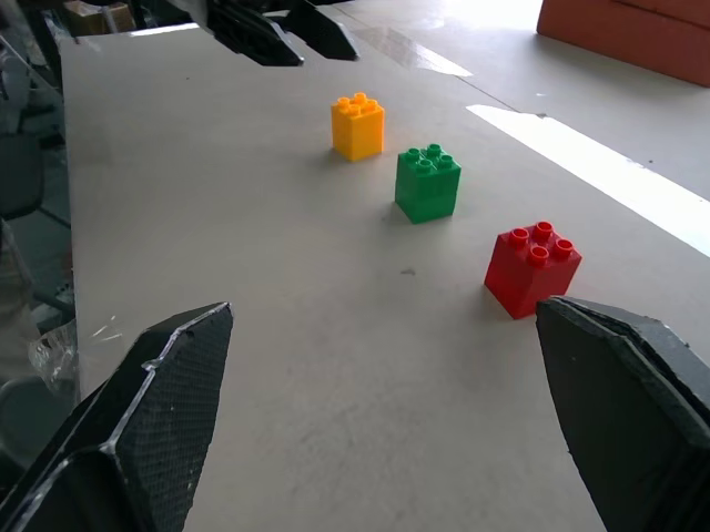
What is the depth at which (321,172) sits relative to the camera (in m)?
0.335

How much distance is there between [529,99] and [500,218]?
0.201m

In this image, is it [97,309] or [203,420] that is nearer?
[203,420]

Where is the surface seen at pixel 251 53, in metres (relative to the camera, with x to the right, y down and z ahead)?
(-0.072, -0.157, 0.324)

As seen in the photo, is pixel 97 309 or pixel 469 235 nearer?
pixel 97 309

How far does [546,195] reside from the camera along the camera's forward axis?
0.307m

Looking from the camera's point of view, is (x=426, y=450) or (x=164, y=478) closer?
(x=164, y=478)

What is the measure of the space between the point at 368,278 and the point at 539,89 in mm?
322

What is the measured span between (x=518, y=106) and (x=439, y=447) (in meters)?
0.346

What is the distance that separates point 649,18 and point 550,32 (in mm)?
117

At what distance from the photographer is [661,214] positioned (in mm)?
288

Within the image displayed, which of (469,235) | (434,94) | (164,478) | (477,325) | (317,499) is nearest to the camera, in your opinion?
(164,478)

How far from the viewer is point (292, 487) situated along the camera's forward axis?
169mm

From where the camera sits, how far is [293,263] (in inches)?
10.33

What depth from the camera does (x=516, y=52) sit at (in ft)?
1.693

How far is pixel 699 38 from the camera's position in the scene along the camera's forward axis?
17.34 inches

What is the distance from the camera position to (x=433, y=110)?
41.0 centimetres

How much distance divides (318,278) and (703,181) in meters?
0.293

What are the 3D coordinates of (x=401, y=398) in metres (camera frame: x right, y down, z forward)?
(0.024, 0.060, 0.197)

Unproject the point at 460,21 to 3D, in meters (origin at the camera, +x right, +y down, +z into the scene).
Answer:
(0.158, -0.344, 0.611)

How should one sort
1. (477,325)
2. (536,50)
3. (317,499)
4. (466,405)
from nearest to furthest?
(317,499) → (466,405) → (477,325) → (536,50)

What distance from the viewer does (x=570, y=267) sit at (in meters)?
0.214
